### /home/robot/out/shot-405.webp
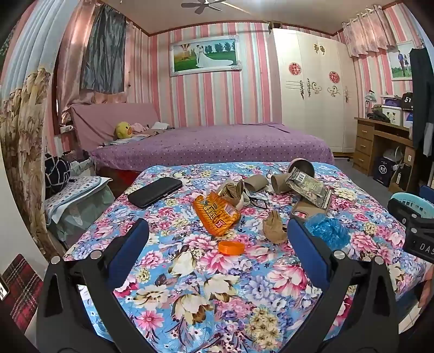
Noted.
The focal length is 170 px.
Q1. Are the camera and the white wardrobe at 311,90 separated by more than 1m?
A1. yes

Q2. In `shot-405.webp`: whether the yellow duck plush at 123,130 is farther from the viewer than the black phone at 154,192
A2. yes

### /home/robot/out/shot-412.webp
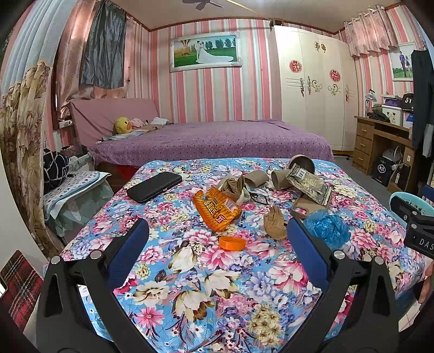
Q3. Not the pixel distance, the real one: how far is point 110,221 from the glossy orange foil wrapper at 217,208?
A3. 0.22m

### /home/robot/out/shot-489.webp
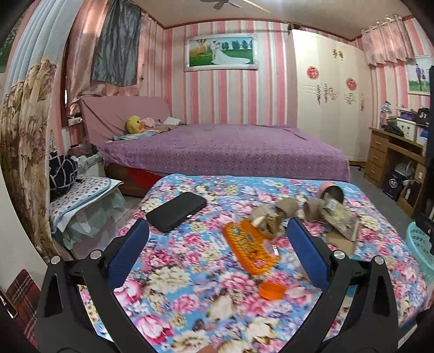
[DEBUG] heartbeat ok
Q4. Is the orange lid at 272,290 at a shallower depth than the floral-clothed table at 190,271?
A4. yes

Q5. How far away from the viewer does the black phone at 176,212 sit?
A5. 0.38m

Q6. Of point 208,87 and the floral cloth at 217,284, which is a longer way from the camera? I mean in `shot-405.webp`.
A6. point 208,87

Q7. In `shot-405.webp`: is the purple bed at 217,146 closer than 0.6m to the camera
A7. no

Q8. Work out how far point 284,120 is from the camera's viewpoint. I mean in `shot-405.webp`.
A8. 2.29m

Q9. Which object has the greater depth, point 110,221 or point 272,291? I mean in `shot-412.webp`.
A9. point 110,221

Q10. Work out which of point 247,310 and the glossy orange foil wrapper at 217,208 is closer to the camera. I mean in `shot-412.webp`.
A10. point 247,310

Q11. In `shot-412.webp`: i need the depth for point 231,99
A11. 2.83m

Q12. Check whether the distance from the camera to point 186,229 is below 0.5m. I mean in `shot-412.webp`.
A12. yes

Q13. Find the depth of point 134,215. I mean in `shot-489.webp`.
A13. 0.38m

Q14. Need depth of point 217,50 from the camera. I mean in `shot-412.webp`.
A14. 2.47m

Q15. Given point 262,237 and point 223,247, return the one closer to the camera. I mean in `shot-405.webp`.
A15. point 223,247

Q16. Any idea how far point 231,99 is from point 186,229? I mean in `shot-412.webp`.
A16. 2.93m

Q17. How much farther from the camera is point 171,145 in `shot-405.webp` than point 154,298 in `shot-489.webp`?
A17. 1.06m

